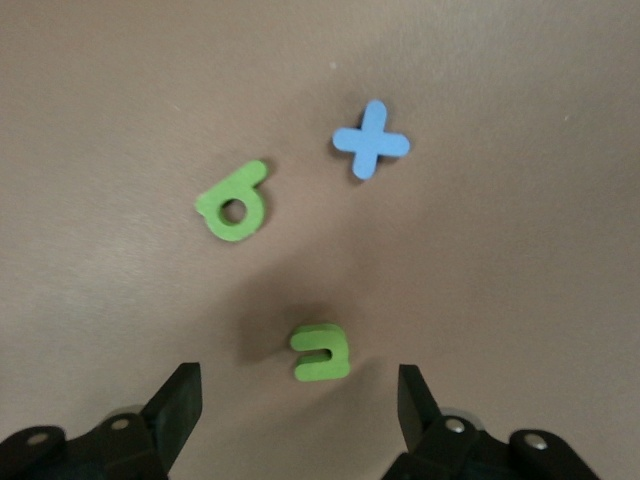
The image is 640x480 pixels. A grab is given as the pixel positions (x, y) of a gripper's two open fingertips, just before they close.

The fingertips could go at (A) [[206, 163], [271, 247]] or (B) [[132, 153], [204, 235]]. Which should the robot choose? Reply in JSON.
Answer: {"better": "A", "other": "slips"}

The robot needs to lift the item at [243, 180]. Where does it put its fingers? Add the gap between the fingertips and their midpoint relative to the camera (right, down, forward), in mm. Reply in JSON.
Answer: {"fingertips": [[210, 155], [277, 247]], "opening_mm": 46, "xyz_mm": [-32, -17, 159]}

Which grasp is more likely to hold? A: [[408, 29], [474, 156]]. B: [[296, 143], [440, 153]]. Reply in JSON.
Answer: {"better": "B", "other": "misses"}

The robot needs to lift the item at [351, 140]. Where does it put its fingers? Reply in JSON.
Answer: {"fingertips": [[322, 176], [415, 107]]}

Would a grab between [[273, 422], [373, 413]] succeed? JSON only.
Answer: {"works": false, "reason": "misses"}

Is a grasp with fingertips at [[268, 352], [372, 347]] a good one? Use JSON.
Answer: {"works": true}

